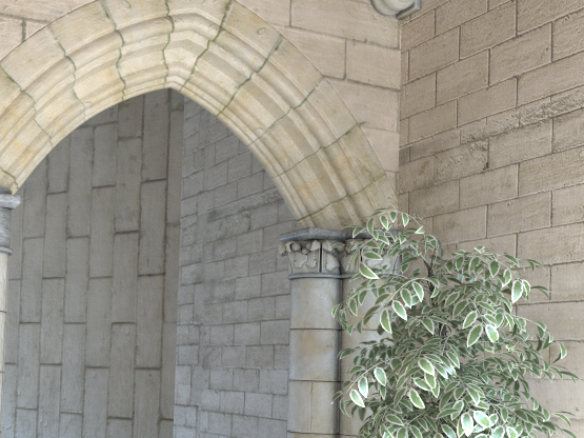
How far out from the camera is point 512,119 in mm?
3725

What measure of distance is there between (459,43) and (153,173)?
3163 millimetres

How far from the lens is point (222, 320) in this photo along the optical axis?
18.9ft

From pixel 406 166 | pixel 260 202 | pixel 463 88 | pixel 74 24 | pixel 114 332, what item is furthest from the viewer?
pixel 114 332

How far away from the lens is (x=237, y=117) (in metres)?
4.17

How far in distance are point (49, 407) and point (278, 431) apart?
2.62 metres

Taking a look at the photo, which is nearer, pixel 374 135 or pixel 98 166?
pixel 374 135

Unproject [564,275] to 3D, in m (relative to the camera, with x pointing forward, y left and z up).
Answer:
(3.40, -0.96, -0.20)

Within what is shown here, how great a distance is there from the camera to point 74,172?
7140 millimetres

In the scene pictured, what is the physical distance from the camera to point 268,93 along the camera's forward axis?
13.5ft

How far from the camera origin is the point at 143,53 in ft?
12.8

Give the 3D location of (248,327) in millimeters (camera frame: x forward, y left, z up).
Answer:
(5445, 252, -638)

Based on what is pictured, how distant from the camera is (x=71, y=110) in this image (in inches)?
148

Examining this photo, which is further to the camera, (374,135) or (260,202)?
(260,202)

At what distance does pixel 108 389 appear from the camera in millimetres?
6635

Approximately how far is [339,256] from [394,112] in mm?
703

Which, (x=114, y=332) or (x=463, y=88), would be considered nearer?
(x=463, y=88)

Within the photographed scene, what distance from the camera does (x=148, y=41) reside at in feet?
12.7

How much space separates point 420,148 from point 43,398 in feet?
13.3

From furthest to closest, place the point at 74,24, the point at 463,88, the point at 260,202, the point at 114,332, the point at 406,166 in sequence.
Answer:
the point at 114,332, the point at 260,202, the point at 406,166, the point at 463,88, the point at 74,24

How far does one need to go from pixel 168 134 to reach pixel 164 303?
1.21 m

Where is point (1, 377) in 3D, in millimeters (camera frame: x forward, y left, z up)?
(3458, 1113, -603)

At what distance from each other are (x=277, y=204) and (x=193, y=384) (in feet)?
4.93
